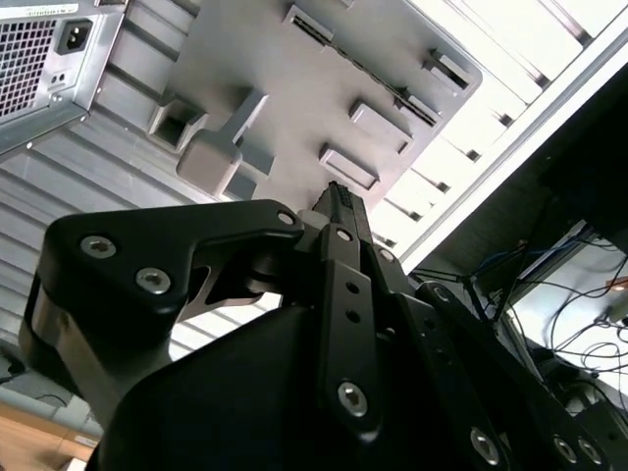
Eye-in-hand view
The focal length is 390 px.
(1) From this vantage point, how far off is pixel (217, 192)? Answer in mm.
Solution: 227 mm.
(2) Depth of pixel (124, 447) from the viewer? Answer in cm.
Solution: 5.2 cm.
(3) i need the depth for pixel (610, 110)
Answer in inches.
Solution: 44.2 in.
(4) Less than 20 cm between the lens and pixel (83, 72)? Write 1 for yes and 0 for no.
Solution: 0
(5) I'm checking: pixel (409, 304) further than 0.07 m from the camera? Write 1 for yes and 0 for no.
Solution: 1
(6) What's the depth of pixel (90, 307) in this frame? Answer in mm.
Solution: 72 mm.
